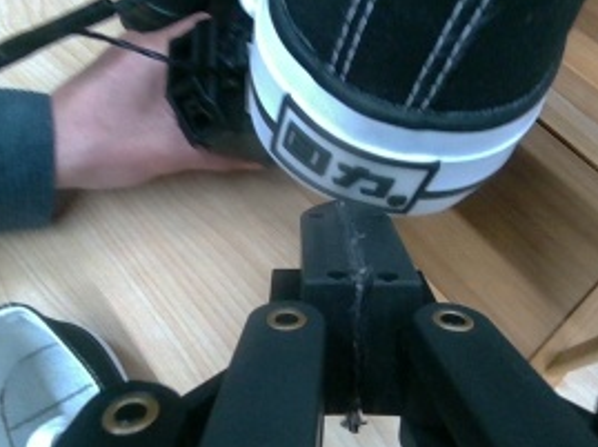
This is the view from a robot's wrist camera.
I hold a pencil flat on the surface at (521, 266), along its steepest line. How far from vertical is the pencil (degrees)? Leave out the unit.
90

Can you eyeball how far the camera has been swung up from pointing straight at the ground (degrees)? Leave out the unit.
30

